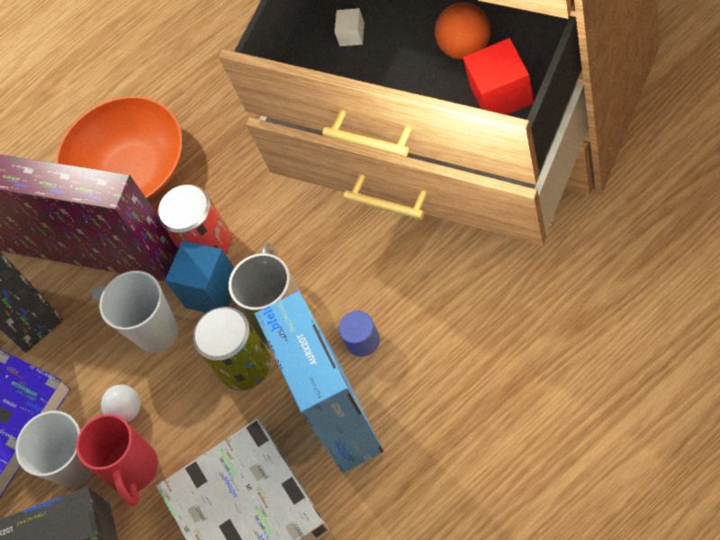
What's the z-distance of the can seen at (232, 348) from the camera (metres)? 1.7
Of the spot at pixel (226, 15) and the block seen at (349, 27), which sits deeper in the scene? spot at pixel (226, 15)
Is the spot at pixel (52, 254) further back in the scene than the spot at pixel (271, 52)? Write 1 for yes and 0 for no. 1
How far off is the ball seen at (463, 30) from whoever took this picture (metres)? 1.6
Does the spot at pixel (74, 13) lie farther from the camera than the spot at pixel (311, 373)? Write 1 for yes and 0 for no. 1
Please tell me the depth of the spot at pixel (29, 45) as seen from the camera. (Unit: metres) 2.1
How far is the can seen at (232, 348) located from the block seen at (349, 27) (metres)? 0.4
